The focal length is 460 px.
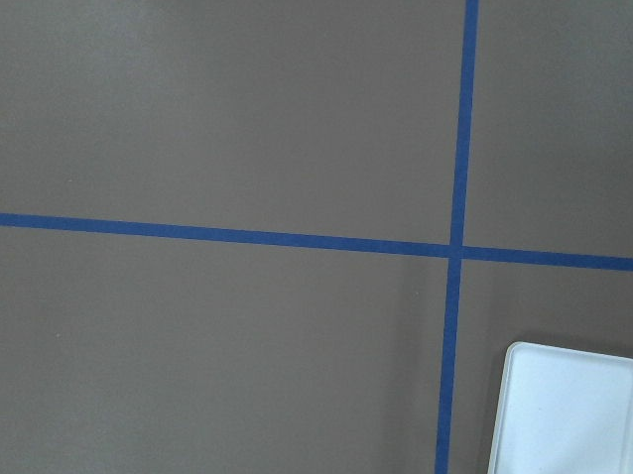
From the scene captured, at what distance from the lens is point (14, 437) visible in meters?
0.366

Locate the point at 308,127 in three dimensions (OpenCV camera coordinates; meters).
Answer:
(-0.007, -0.086, 0.364)

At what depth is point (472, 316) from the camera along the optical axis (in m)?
0.355

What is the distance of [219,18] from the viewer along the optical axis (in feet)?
1.210

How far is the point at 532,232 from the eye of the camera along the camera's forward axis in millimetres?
356

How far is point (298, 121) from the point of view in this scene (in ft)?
1.195

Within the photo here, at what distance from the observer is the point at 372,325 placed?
35.8 cm

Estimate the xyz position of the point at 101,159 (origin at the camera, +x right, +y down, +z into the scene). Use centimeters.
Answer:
(-17.2, -6.2, 36.9)

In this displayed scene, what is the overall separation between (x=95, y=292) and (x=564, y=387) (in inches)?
14.57

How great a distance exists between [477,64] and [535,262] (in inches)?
6.29

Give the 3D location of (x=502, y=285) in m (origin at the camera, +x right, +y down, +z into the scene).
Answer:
(0.143, 0.037, 0.355)

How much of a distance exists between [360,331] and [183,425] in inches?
6.21

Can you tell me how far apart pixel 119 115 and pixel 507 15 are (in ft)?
1.038

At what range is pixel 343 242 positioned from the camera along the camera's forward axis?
1.183 feet

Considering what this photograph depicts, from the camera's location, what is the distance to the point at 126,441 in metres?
0.363

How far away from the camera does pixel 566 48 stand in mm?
358

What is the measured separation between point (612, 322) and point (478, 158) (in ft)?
0.532

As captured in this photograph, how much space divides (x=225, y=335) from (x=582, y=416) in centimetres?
27.9
